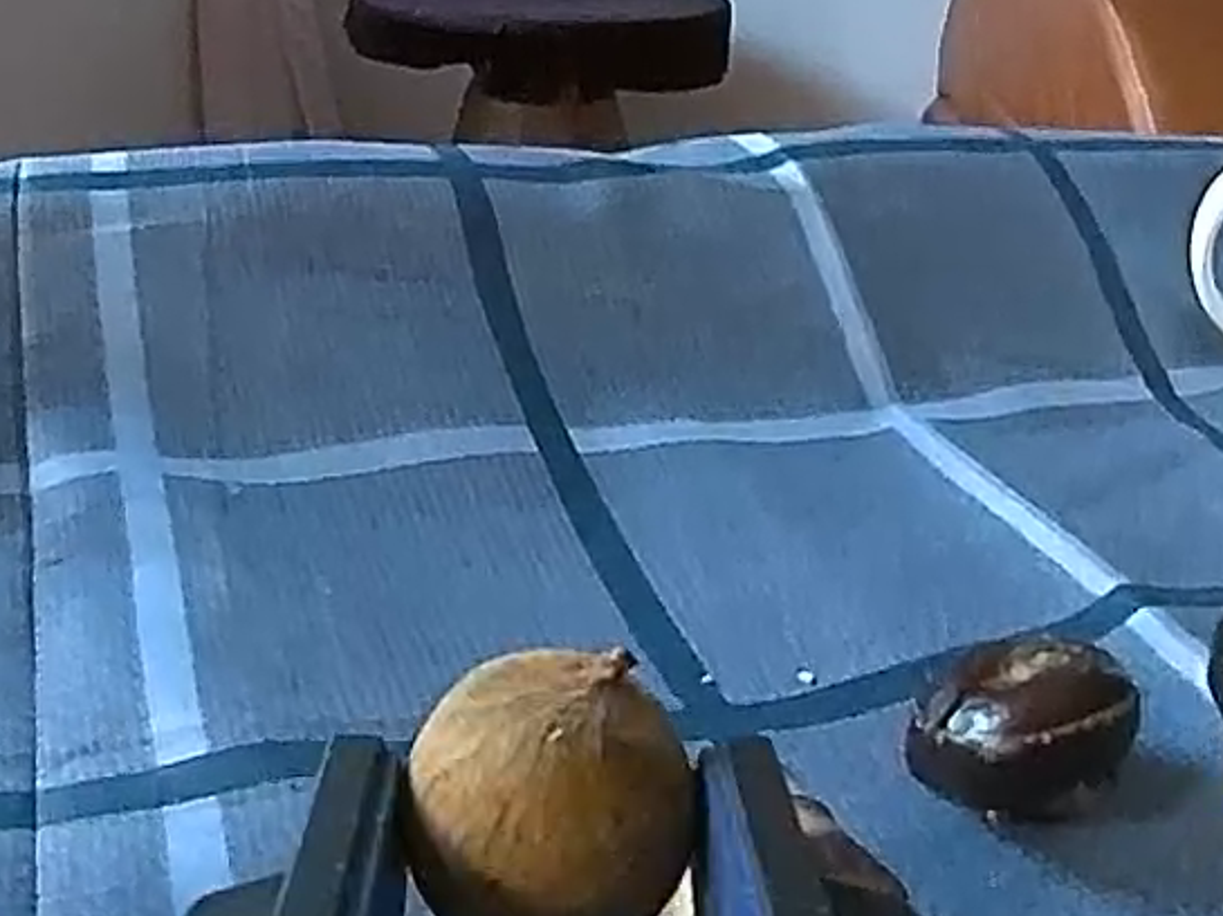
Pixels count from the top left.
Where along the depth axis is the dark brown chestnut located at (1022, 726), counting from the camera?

0.233 meters

